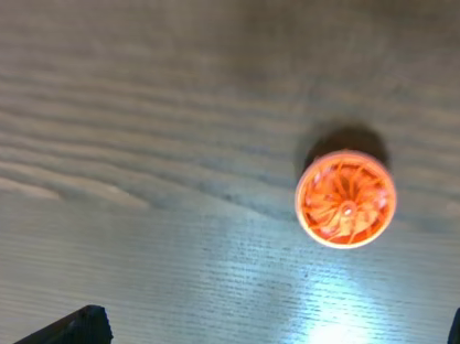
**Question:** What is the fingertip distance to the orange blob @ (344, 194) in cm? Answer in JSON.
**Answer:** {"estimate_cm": 10.4}

